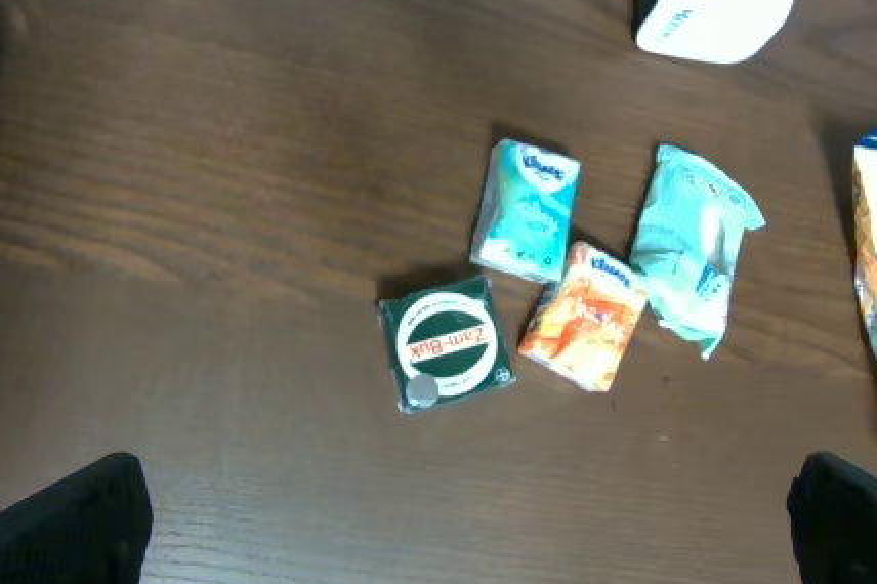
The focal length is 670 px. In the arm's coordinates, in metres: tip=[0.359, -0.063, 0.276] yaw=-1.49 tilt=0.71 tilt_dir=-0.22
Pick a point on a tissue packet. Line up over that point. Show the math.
Tissue packet: pixel (697, 214)
Where the gripper would land: (334, 428)
Gap right in the image ≈ 0.206 m
Gap up in the image ≈ 0.126 m
Image right, in the arm's axes = (cos(yaw), sin(yaw)) = (cos(-1.49), sin(-1.49)) = (0.081, -0.997)
Image up, in the arm's axes = (-sin(yaw), cos(yaw)) = (0.997, 0.081)
Move = gap right * image right + gap up * image up = 0.206 * (0.081, -0.997) + 0.126 * (0.997, 0.081) = (0.142, -0.195) m
New position = tip + move = (0.359, -0.063) + (0.142, -0.195) = (0.501, -0.258) m
Length of the move = sqrt(0.142^2 + (-0.195)^2) = 0.241 m
Lined up before the move (within 0.02 m)? 0.241 >= 0.02, so no
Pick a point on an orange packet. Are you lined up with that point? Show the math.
Orange packet: pixel (589, 310)
Where the gripper would land: (334, 428)
Gap right in the image ≈ 0.136 m
Gap up in the image ≈ 0.066 m
Image right, in the arm's axes = (cos(yaw), sin(yaw)) = (cos(-1.49), sin(-1.49)) = (0.081, -0.997)
Image up, in the arm's axes = (-sin(yaw), cos(yaw)) = (0.997, 0.081)
Move = gap right * image right + gap up * image up = 0.136 * (0.081, -0.997) + 0.066 * (0.997, 0.081) = (0.077, -0.130) m
New position = tip + move = (0.359, -0.063) + (0.077, -0.130) = (0.436, -0.193) m
Length of the move = sqrt(0.077^2 + (-0.130)^2) = 0.151 m
Lined up (within 0.02 m)? 0.151 >= 0.02, so no
